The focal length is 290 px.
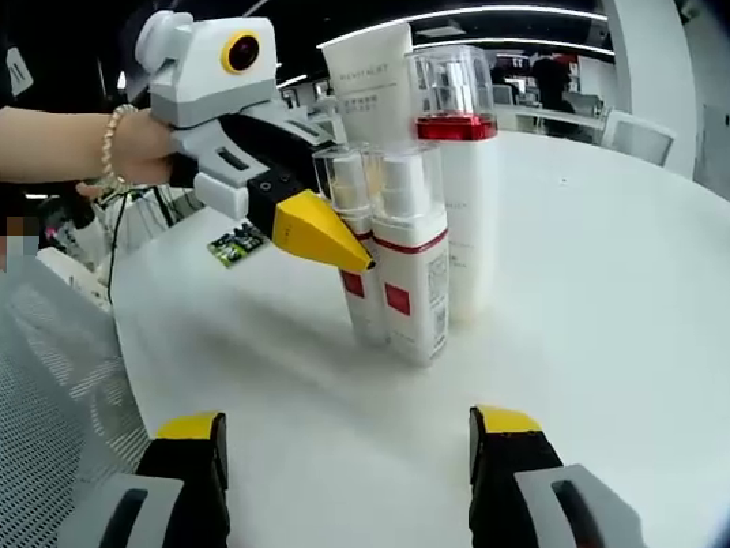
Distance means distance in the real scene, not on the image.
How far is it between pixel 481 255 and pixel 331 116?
3.459 meters

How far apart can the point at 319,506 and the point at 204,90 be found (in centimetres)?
22.2

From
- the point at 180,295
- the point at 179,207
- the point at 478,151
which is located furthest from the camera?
the point at 179,207

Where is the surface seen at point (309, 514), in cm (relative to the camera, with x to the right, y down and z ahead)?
(-2.4, 11.2, 9.9)

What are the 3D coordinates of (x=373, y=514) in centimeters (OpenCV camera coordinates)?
(0.6, 10.7, 9.7)

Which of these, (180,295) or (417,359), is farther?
(180,295)

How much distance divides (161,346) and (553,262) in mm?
373

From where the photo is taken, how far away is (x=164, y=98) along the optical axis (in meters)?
0.113

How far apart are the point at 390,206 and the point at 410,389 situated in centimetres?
10.1

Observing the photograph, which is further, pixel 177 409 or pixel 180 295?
pixel 180 295

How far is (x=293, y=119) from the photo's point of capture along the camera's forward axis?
0.558 feet

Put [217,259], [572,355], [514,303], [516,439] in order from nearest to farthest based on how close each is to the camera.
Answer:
[516,439]
[572,355]
[514,303]
[217,259]

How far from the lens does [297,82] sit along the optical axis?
14.981 feet

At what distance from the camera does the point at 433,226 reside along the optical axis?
0.118 metres

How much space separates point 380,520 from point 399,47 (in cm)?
23.3

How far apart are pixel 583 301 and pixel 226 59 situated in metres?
0.287

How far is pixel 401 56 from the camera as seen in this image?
0.403 feet

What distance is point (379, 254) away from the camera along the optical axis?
0.133 metres

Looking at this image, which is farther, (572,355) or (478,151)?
(572,355)

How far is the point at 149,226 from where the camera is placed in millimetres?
1443

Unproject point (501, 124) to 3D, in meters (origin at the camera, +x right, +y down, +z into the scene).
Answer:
(1.070, -1.161, 1.844)

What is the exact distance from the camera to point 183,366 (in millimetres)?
194

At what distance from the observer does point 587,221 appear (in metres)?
0.274
